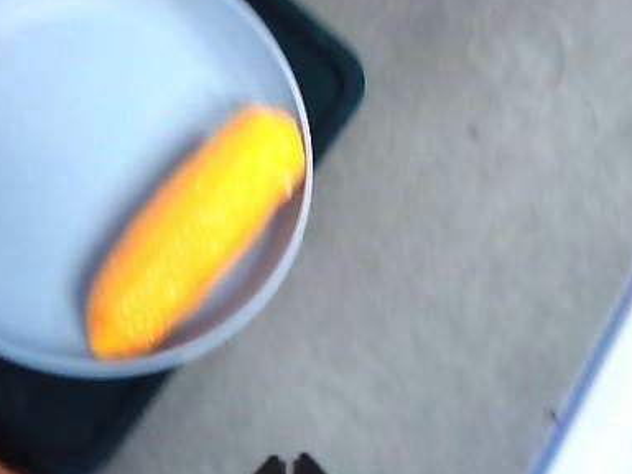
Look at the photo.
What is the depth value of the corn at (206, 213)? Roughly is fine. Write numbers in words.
Thirty-four centimetres
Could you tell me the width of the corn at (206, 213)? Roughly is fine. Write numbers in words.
Five centimetres
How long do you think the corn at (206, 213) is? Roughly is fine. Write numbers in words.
Fourteen centimetres
